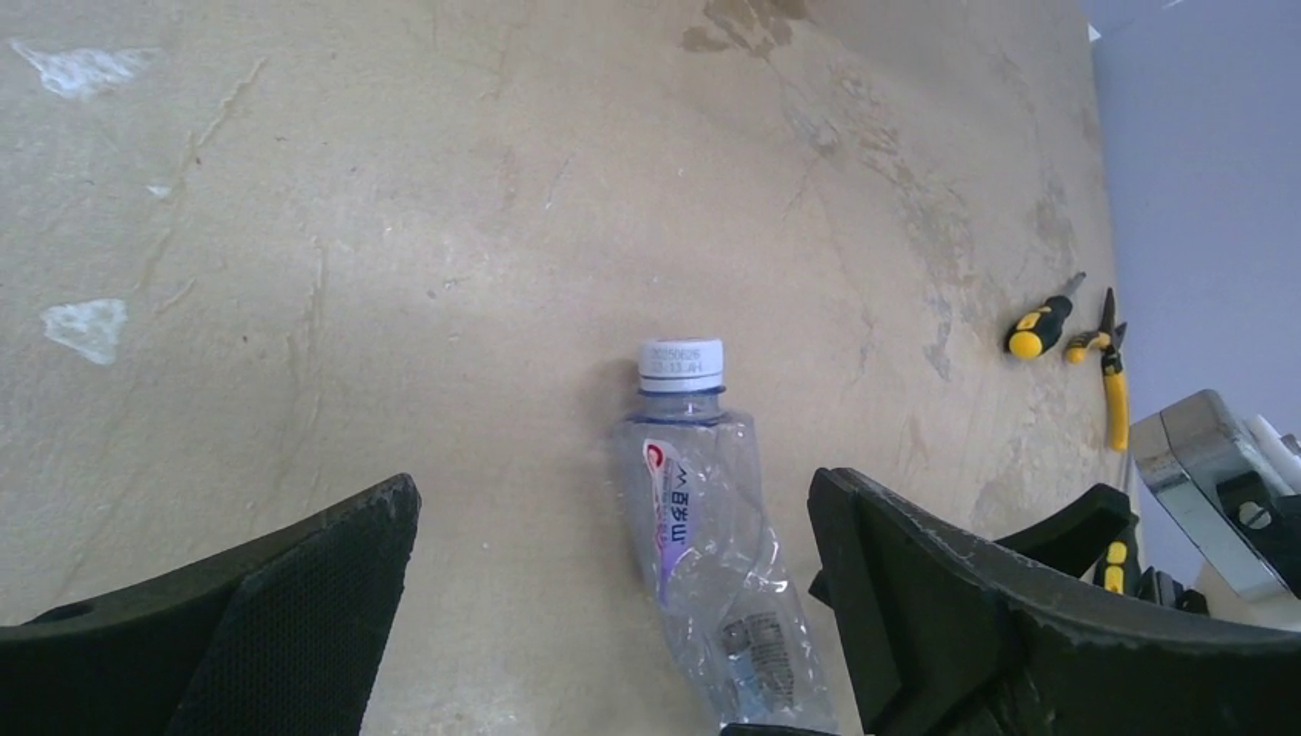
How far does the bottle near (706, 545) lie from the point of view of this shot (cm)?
About 24.1 cm.
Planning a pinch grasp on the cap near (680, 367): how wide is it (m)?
About 0.018 m.
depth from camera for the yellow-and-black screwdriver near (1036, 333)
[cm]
About 46.5 cm.
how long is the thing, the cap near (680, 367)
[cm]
About 3.2 cm.
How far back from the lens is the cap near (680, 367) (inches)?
About 9.5 in.
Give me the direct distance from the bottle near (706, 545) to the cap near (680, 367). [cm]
About 6.6 cm.
